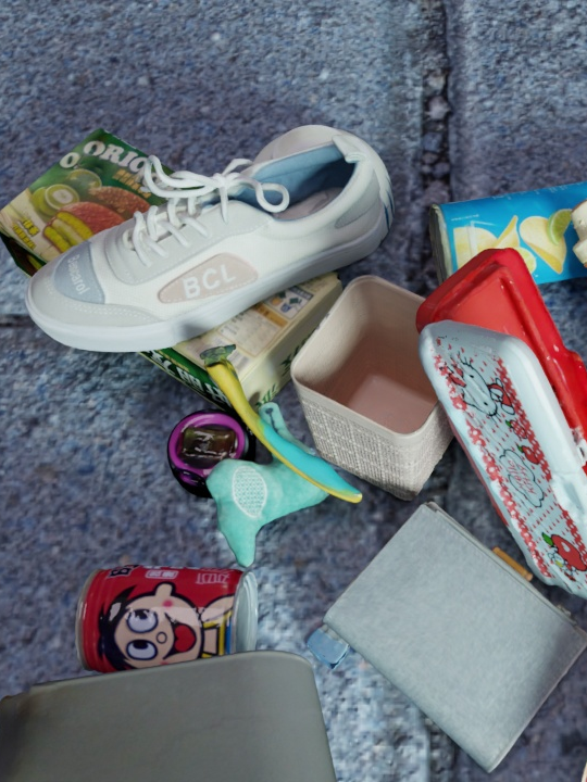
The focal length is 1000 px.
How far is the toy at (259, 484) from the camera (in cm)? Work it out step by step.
Edges: (218, 525), (305, 446)
Actual size: about 7.4 cm
Size in the image = sqrt((305 - 218)^2 + (525 - 446)^2) = 118 px
Distance from the camera = focal length * actual size / size in the image = 1000 * 7.4 / 118 = 62.7 cm
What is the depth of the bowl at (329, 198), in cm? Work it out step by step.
Edges: (295, 128), (361, 259)
Actual size: about 11.0 cm
Size in the image = sqrt((361 - 295)^2 + (259 - 128)^2) = 147 px
Distance from the camera = focal length * actual size / size in the image = 1000 * 11.0 / 147 = 74.8 cm
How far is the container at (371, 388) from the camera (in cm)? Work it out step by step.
Edges: (361, 275), (409, 500)
Actual size: about 14.5 cm
Size in the image = sqrt((409 - 361)^2 + (500 - 275)^2) = 230 px
Distance from the camera = focal length * actual size / size in the image = 1000 * 14.5 / 230 = 63.0 cm
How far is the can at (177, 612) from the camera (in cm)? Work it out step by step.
Edges: (75, 619), (257, 619)
Actual size: about 10.7 cm
Size in the image = 257 - 75 = 182 px
Distance from the camera = focal length * actual size / size in the image = 1000 * 10.7 / 182 = 58.8 cm
